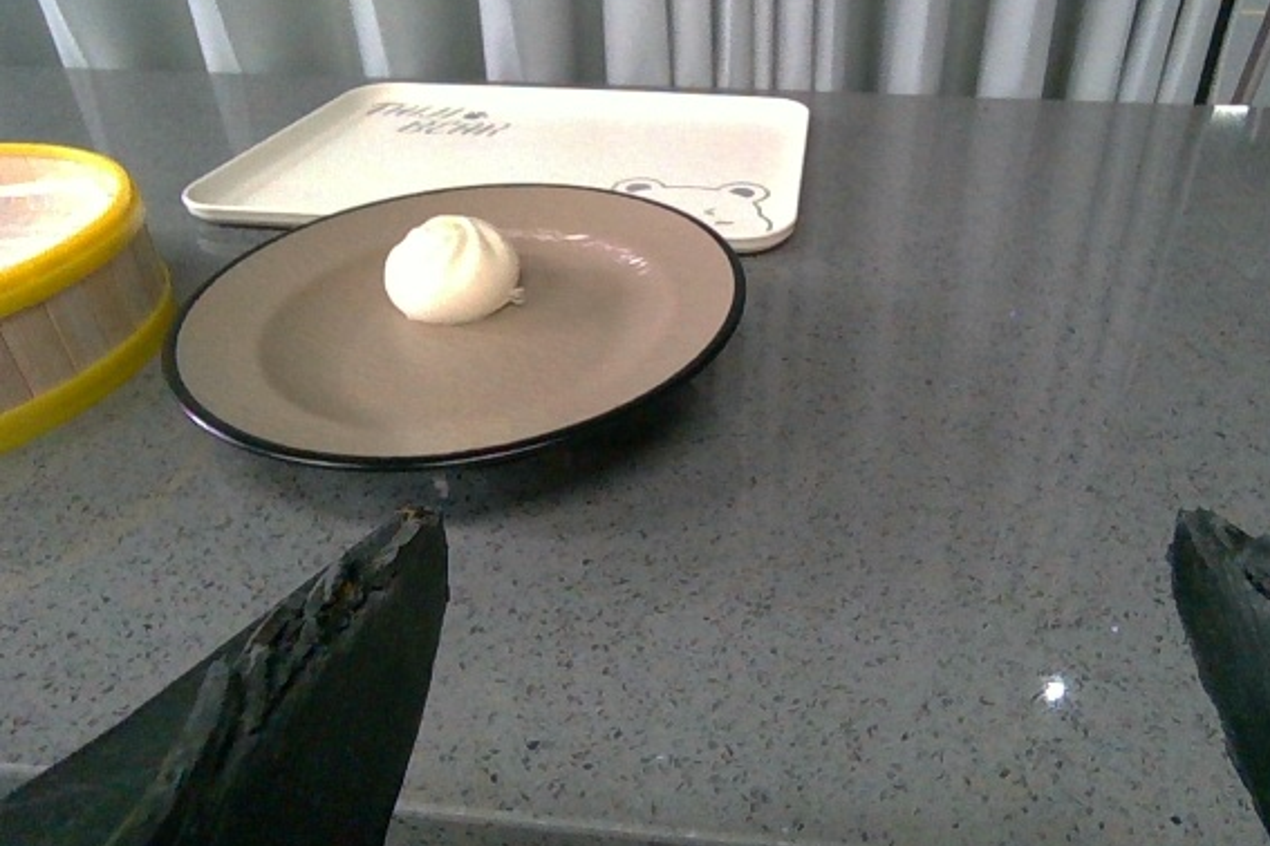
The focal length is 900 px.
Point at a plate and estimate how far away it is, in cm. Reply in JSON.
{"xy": [292, 356], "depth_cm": 35.4}
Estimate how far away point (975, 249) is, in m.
0.513
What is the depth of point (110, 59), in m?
0.865
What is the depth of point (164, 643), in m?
0.270
